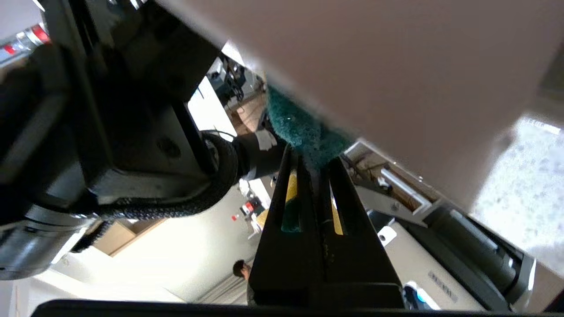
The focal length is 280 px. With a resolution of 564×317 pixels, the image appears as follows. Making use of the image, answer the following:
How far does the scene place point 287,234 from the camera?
8.3cm

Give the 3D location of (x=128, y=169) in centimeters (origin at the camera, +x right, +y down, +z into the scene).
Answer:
(-5.3, 0.4, 9.9)

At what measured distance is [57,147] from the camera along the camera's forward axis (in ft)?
0.368

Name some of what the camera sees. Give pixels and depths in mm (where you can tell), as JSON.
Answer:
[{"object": "sponge", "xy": [299, 125], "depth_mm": 94}, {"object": "bowl", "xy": [396, 79]}]

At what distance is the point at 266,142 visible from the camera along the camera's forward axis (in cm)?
48.4

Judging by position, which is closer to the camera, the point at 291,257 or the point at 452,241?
the point at 291,257

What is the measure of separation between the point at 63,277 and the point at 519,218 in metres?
3.654

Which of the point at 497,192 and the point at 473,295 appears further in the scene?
the point at 473,295

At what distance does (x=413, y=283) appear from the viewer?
1.102 ft

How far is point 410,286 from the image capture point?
33.6 centimetres

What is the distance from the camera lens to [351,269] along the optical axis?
7.4 cm

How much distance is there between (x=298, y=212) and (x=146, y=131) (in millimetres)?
70

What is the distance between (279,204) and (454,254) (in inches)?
15.07

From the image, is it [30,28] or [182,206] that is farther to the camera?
[30,28]

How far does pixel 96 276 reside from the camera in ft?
10.255

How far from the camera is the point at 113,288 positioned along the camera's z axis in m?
3.254

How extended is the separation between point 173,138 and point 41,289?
340.9 centimetres

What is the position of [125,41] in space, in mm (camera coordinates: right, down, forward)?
(-63, -48, 115)
